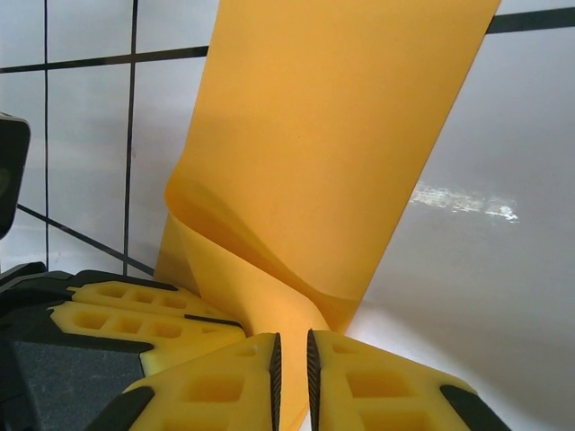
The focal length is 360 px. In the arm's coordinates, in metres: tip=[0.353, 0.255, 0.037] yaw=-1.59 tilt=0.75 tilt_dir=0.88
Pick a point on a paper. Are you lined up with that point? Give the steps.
Paper: at (332, 135)
Going straight down, the gripper lands at: (340, 324)
Gap right in the picture: about 0.001 m
Gap up in the picture: about 0.060 m
Picture right, in the arm's axes = (cos(yaw), sin(yaw)) = (cos(-1.59), sin(-1.59)) = (-0.019, -1.000)
Picture up, in the arm's axes = (-sin(yaw), cos(yaw)) = (1.000, -0.019)
Move = gap right * picture right + gap up * picture up = 0.001 * (-0.019, -1.000) + 0.060 * (1.000, -0.019) = (0.060, -0.002) m
Target = tip + move = (0.353, 0.255) + (0.060, -0.002) = (0.413, 0.253) m
Distance to move = sqrt(0.060^2 + (-0.002)^2) = 0.060 m
Lined up (within 0.02 m)? 0.060 >= 0.02, so no
